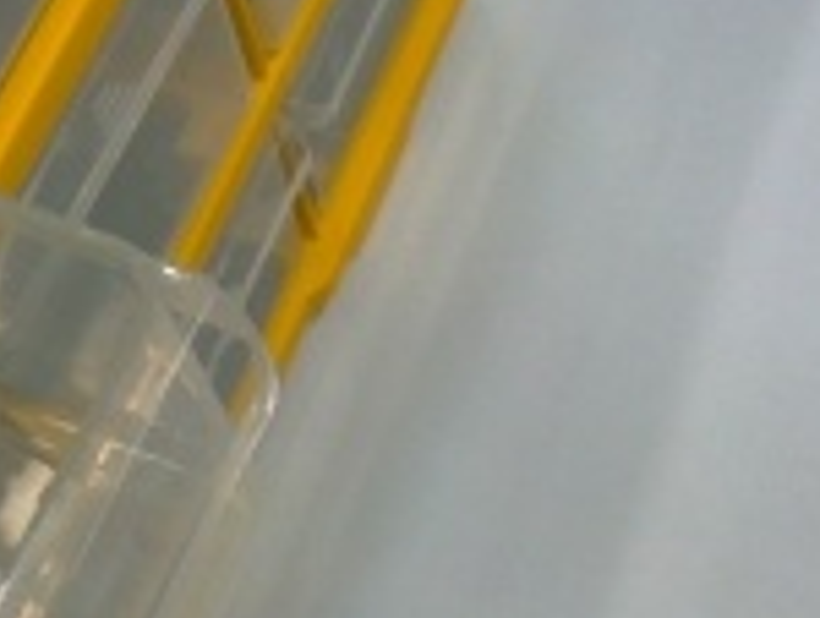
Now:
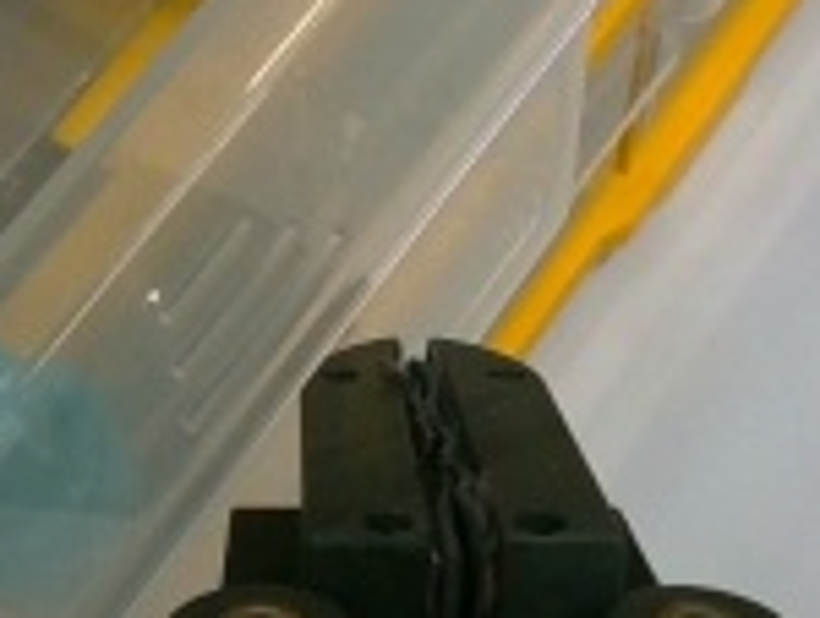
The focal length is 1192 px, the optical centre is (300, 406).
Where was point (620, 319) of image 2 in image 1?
[343, 360]
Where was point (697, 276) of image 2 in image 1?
[400, 308]
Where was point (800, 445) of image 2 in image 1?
[507, 435]
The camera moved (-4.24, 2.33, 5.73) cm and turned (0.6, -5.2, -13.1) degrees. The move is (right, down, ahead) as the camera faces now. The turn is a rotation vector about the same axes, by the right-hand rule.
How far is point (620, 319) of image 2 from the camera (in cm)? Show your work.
In image 1: (343, 360)
Lens distortion: small
Without the rotation = (343, 360) rotated by (-0.6, 5.2, 13.1) degrees = (459, 395)
Parallax in x = 459 - 620 = -161 px
Pixels from centre = 459 - 300 = 159 px
Depth = (focal length * move right - pixels from centre * move ahead) / parallax = (1192 * (-4.24) - 159 * 5.73) / (-161) = (-5054.08 - 911.07) / (-161) = -5965.15 / (-161) = 37.1 cm
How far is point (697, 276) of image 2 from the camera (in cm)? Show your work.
In image 1: (400, 308)
Lens distortion: small
Without the rotation = (400, 308) rotated by (-0.6, 5.2, 13.1) degrees = (528, 357)
Parallax in x = 528 - 697 = -169 px
Pixels from centre = 528 - 300 = 228 px
Depth = (focal length * move right - pixels from centre * move ahead) / parallax = (1192 * (-4.24) - 228 * 5.73) / (-169) = (-5054.08 - 1306.44) / (-169) = -6360.52 / (-169) = 37.6 cm
